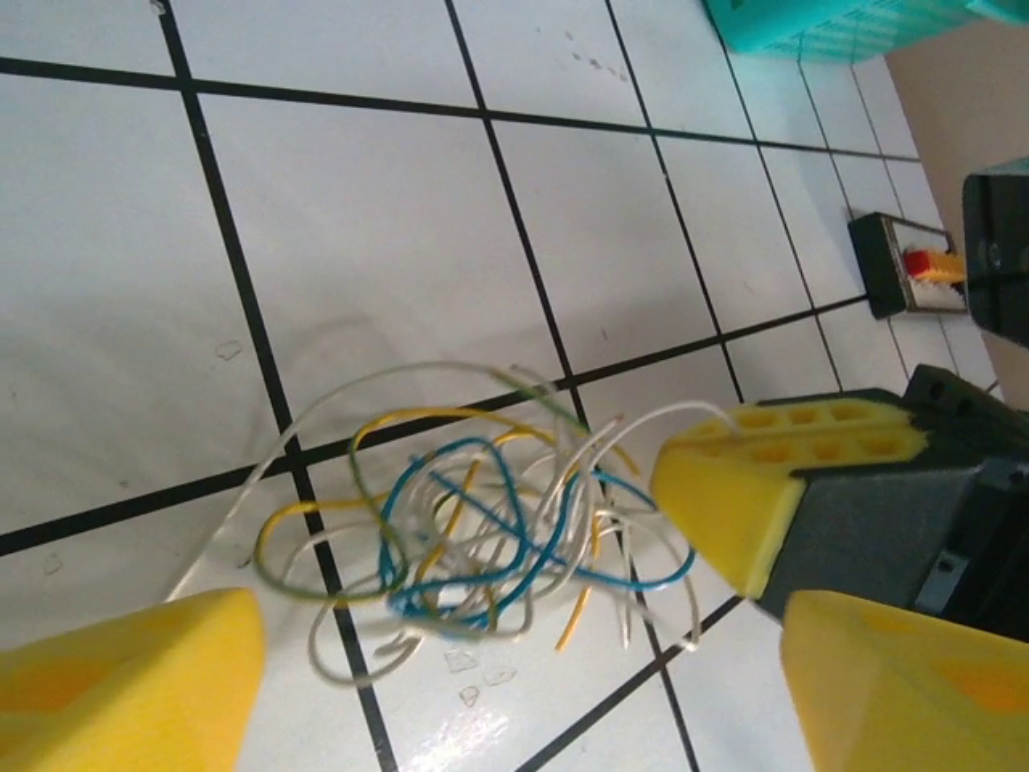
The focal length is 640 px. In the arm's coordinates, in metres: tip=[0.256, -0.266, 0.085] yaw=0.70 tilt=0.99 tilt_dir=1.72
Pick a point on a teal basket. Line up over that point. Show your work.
Teal basket: at (844, 31)
Where the gripper would land: (318, 615)
Error right in the image: about 0.247 m
Error up in the image: about 0.306 m
Image right, in the arm's axes = (cos(yaw), sin(yaw)) = (cos(0.70), sin(0.70)) = (0.765, 0.644)
Image up, in the arm's axes = (-sin(yaw), cos(yaw)) = (-0.644, 0.765)
Move = error right * image right + error up * image up = 0.247 * (0.765, 0.644) + 0.306 * (-0.644, 0.765) = (-0.008, 0.393) m
Goal = tip + move = (0.256, -0.266) + (-0.008, 0.393) = (0.248, 0.127) m
Length of the move = sqrt((-0.008)^2 + 0.393^2) = 0.393 m
Lined up to begin with (within 0.02 m)? 0.393 >= 0.02, so no
